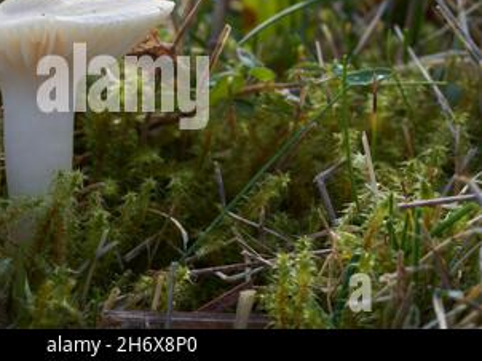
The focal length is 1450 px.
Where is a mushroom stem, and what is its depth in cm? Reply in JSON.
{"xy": [34, 139], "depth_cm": 22.3}
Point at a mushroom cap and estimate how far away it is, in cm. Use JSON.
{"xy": [31, 31], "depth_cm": 20.7}
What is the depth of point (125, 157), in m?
0.243
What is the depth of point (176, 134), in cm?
24.7
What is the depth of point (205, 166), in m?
0.242
